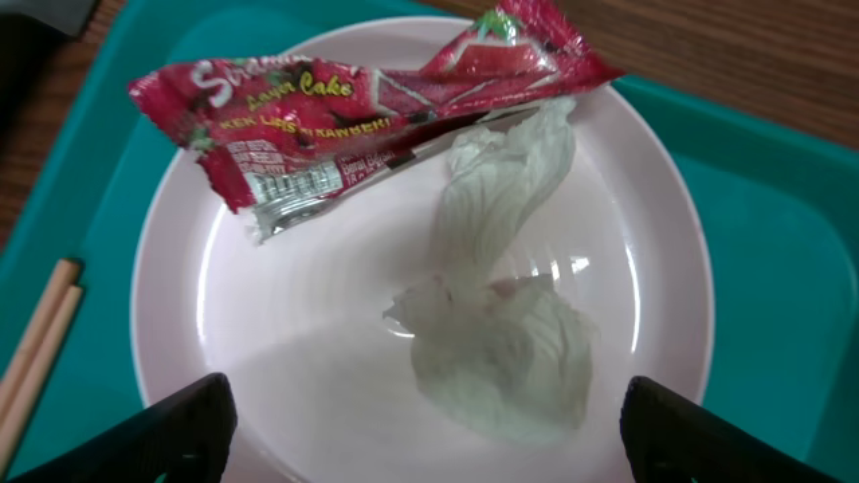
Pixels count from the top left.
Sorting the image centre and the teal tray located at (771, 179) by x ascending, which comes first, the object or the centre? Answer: the centre
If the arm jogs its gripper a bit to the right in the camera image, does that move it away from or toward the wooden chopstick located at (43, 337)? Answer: away from
